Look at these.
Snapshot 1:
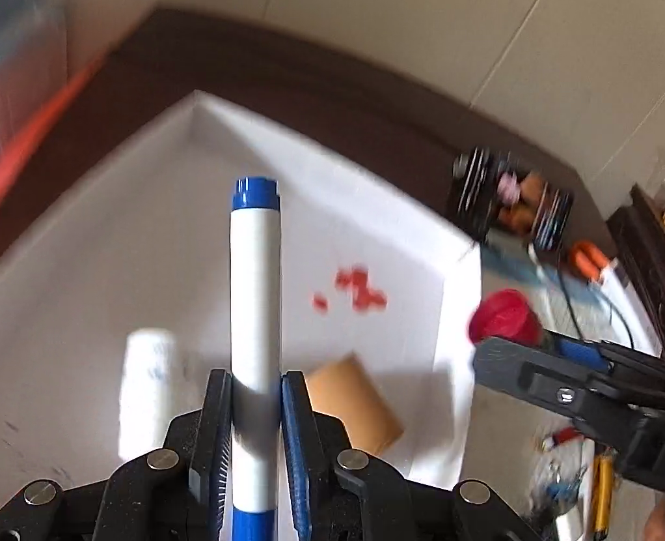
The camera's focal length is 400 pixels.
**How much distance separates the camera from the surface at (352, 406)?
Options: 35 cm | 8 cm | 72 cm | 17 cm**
17 cm

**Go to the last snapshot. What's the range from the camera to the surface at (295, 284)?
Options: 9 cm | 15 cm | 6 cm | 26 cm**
26 cm

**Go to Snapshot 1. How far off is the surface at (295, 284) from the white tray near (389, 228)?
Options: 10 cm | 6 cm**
10 cm

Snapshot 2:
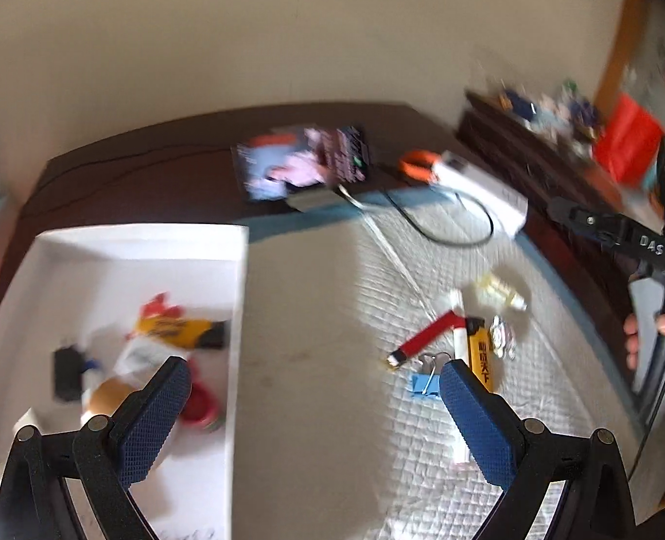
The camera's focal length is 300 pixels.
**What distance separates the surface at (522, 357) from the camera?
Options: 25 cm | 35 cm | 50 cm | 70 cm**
25 cm

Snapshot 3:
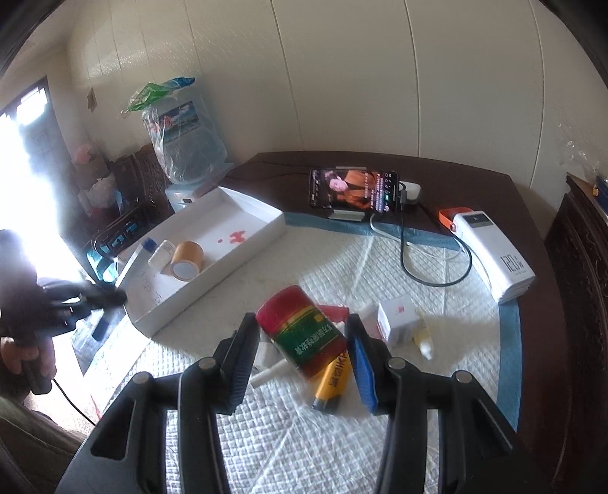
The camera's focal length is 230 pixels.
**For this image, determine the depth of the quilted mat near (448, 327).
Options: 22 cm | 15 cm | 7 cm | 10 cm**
22 cm

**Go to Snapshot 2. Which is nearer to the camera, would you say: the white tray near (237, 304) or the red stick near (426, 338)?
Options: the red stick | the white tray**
the white tray

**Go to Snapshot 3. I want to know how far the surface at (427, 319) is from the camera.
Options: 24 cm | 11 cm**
24 cm

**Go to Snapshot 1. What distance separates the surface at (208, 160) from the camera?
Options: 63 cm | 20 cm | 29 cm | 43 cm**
29 cm

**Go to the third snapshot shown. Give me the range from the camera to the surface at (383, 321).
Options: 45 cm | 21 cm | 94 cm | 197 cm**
21 cm

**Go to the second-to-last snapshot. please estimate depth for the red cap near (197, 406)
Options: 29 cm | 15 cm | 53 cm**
15 cm

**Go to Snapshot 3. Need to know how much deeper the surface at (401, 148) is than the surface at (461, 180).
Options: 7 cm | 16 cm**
16 cm

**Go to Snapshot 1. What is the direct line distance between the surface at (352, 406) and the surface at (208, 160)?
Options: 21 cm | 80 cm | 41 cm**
21 cm

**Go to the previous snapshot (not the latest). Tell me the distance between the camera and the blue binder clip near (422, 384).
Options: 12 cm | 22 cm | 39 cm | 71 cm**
22 cm

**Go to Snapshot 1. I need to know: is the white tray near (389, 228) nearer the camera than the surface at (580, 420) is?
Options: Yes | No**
No

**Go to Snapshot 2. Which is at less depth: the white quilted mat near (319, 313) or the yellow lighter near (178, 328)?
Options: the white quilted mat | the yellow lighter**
the yellow lighter

